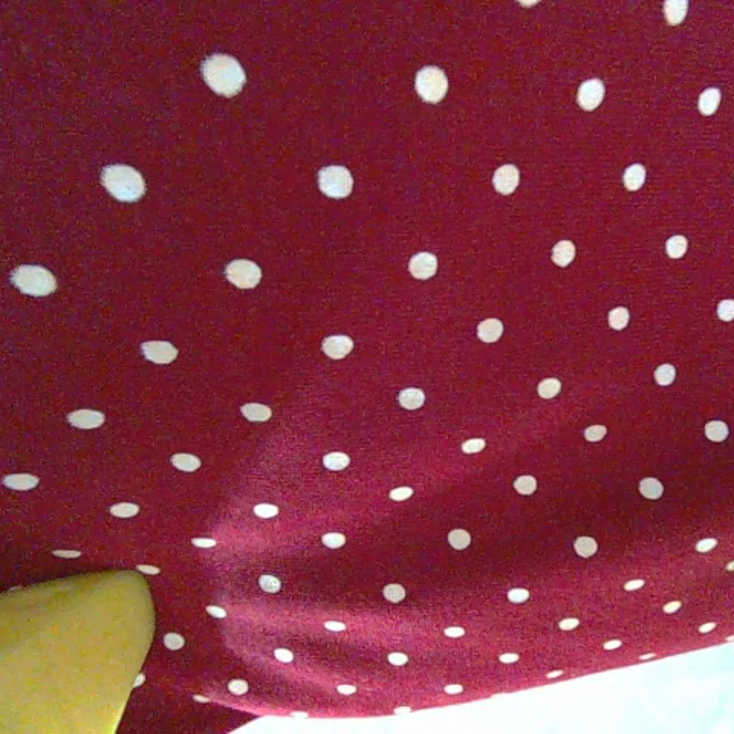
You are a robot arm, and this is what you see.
For the fingers to point straight at the dotted cloth seen at (448, 308), how much horizontal and vertical travel is needed? No need to be exact.
Answer: Right by 0.00m / up by 0.05m
